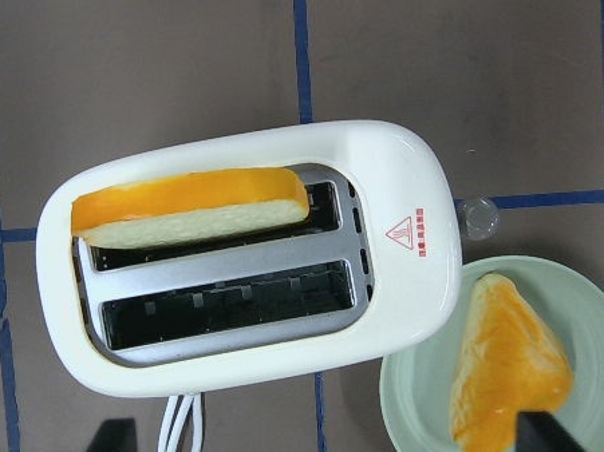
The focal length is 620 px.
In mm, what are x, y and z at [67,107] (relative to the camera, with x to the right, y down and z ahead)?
(-178, -90, 464)

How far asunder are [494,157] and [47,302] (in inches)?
13.58

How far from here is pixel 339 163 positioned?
12.63 inches

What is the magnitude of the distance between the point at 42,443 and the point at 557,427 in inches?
18.05

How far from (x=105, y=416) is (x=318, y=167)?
299mm

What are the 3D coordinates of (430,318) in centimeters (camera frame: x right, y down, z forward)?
(6.6, 4.8, 32.8)

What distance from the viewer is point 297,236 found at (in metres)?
0.328

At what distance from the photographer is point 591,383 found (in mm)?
509

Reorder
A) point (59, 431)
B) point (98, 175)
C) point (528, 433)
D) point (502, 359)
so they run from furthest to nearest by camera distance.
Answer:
point (59, 431)
point (502, 359)
point (98, 175)
point (528, 433)

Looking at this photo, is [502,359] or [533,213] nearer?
[502,359]

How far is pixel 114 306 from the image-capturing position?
33.1cm

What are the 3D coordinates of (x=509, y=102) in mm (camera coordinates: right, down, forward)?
(161, -97, 489)

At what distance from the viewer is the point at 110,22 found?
0.459 m

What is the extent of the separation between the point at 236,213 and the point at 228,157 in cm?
5.8

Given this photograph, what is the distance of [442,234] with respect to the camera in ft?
1.067

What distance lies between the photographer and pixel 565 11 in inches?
19.05

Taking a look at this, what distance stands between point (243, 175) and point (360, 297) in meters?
0.113

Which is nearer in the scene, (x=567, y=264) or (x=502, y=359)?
(x=502, y=359)

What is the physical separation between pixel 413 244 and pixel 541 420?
0.614ft

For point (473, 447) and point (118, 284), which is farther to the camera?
point (473, 447)

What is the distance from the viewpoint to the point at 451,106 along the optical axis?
48.6 centimetres

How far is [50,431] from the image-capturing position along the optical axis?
1.614 ft

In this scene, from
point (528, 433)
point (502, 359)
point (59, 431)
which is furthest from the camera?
point (59, 431)
